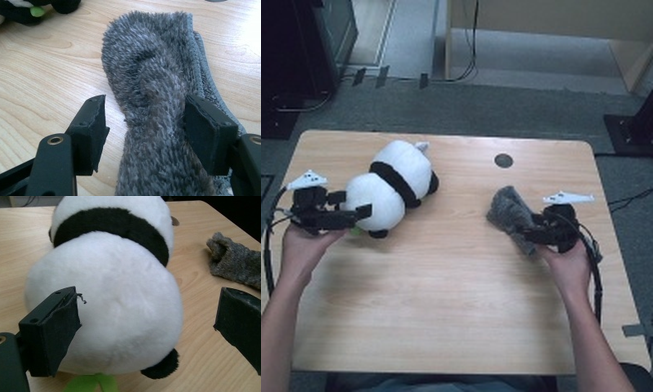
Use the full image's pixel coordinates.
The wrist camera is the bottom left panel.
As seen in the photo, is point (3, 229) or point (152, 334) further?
point (3, 229)

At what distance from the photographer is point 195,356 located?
22.7 cm

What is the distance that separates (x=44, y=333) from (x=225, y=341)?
26.2 cm

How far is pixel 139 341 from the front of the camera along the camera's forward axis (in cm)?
11.8

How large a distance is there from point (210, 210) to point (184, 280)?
0.39m

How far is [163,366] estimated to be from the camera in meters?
0.15

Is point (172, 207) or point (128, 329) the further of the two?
point (172, 207)

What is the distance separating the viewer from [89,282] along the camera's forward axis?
0.11m

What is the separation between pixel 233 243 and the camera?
31.6cm

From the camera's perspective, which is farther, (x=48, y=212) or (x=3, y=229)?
(x=48, y=212)

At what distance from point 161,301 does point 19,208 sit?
1.066 ft

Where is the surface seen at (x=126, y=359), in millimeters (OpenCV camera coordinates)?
(-3, 45, 121)

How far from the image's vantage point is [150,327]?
11.9 centimetres

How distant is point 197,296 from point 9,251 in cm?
29.5

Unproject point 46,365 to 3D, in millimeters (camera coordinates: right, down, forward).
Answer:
(-32, 27, 66)

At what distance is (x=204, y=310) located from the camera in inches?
11.14

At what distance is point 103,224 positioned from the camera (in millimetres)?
144
